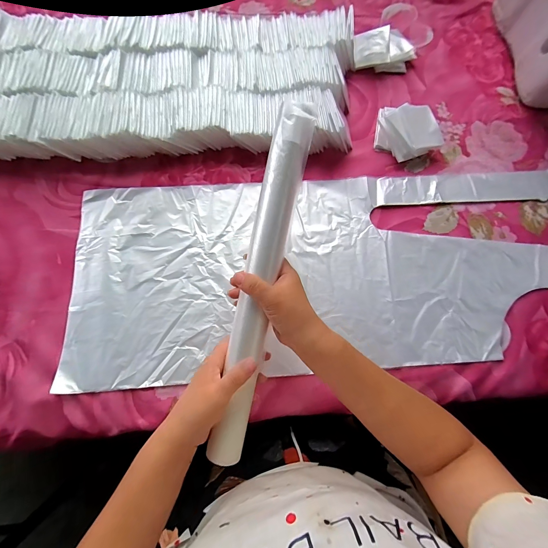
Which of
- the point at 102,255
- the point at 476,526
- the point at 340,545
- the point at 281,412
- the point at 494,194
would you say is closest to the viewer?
the point at 340,545

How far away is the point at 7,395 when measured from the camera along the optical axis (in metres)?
0.365

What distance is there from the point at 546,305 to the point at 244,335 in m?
0.467

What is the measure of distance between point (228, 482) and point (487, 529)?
0.934ft

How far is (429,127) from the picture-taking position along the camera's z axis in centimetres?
46.4

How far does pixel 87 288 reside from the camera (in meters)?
0.402

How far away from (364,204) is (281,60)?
0.285 m

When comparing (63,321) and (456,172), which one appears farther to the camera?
(456,172)

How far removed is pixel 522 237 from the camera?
0.441m

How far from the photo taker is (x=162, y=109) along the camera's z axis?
1.439ft

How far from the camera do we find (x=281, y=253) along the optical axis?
0.314 m

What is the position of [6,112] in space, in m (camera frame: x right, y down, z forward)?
(-0.422, -0.255, 0.428)

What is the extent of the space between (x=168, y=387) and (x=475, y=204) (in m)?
0.565

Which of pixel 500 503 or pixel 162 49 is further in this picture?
pixel 162 49

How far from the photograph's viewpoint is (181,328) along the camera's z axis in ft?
1.298

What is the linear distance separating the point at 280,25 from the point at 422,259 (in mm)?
484

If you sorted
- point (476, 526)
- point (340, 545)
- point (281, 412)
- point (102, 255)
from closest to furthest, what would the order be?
point (340, 545) → point (476, 526) → point (281, 412) → point (102, 255)

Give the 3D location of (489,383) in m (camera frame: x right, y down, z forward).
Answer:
(0.311, 0.157, 0.392)

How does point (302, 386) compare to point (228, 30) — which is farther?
point (228, 30)

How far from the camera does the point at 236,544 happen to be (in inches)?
7.99

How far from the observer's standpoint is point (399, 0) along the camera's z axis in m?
0.575

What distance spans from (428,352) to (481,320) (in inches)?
3.92

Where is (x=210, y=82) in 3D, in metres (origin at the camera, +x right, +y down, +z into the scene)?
(-0.106, -0.323, 0.458)
